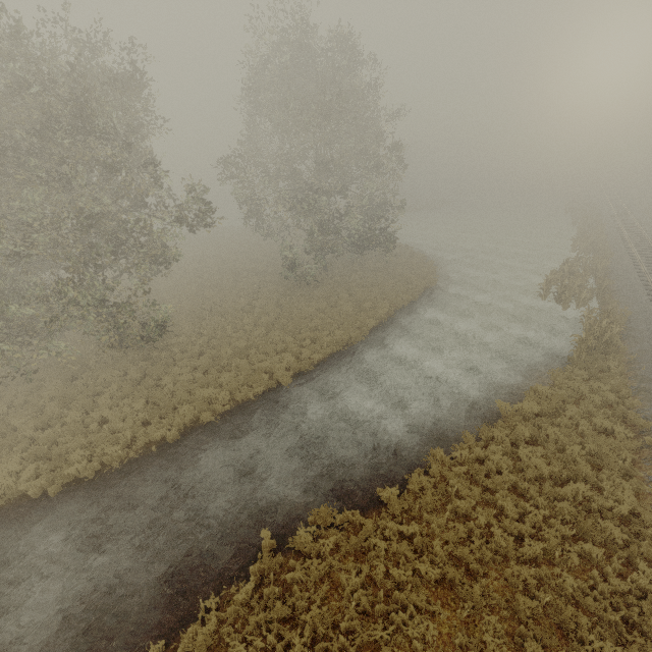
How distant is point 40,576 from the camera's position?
878 centimetres

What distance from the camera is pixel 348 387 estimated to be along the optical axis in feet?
50.1

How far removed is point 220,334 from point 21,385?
9.78m

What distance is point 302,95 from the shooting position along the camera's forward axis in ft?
70.0

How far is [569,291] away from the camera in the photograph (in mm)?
21125

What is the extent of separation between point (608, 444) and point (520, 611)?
21.6 feet

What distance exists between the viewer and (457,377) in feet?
50.8

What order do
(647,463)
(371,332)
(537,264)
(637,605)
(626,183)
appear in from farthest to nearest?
(626,183)
(537,264)
(371,332)
(647,463)
(637,605)

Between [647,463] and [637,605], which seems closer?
[637,605]

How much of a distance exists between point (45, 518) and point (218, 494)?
17.6ft

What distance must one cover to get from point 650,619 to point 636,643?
22.9 inches

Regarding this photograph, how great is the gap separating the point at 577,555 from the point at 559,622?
1.49 meters

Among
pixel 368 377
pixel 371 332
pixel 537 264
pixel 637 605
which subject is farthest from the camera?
pixel 537 264

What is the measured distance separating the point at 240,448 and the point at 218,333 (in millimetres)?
9681

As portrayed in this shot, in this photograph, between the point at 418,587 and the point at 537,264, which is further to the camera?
the point at 537,264

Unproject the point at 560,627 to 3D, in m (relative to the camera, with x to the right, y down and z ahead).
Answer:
(5.13, 6.58, 7.12)

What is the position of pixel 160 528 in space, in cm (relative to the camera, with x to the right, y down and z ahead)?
(-495, 604, 974)

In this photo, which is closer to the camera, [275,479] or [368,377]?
[275,479]

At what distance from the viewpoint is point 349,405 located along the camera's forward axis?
1412 centimetres

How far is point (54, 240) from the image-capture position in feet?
43.1

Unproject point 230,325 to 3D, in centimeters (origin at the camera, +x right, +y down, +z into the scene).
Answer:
(-617, -3, 2111)

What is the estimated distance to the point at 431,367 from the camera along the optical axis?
16391 millimetres

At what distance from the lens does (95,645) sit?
737 centimetres
